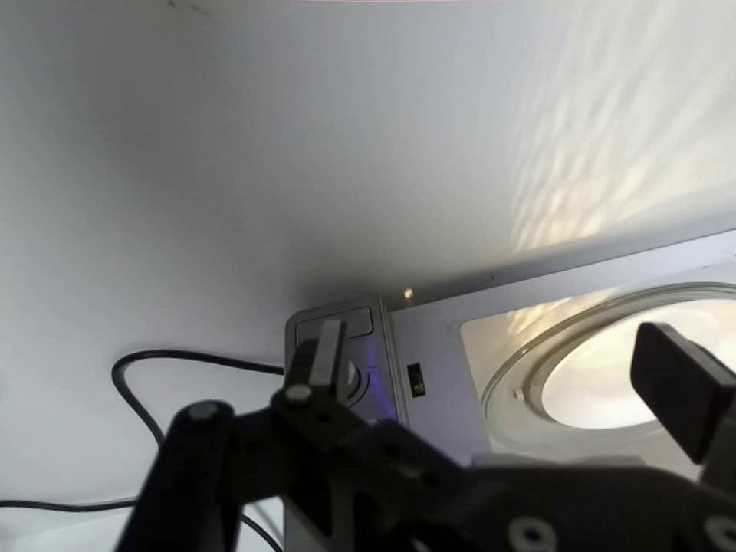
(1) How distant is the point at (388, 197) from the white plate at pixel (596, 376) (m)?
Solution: 0.248 meters
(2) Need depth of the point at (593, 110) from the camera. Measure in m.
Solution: 0.333 meters
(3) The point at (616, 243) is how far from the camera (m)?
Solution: 0.423 meters
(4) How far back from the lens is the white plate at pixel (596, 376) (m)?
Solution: 0.451 meters
